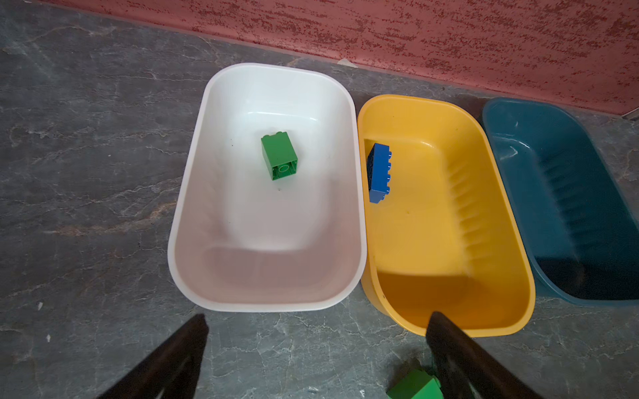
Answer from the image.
**Without touching the camera, which way should the yellow container seen at (447, 262) be moved sideways so that it's centred horizontally in the frame?**
left

**With respect to the white tub seen at (267, 241), what is the relative position of the green brick seen at (278, 151) along the camera's left/right, up/down and forward/back axes?**
1.1 cm right, then 9.5 cm up, then 0.7 cm forward

**In this photo, would you say the yellow container seen at (447, 262) is down or up from the green brick seen at (278, 151)?**
down

